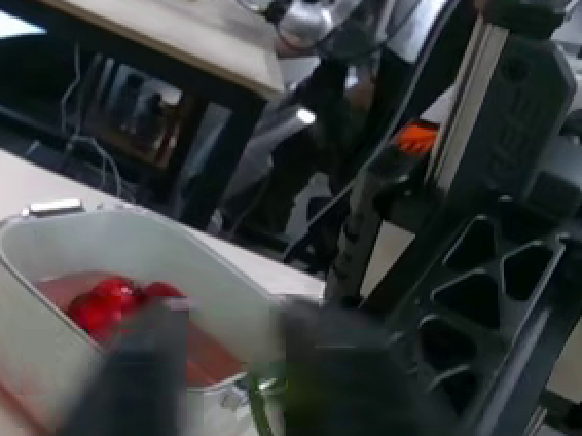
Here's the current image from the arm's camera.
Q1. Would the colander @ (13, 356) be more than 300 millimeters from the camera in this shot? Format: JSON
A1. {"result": true}

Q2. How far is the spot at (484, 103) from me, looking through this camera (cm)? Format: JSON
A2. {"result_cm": 13.5}

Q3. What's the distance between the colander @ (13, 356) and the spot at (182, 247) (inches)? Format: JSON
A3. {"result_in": 5.6}

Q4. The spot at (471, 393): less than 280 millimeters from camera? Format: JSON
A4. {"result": true}

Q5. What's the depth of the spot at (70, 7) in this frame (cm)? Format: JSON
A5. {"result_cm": 125.9}

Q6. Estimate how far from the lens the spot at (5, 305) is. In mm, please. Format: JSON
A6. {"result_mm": 371}

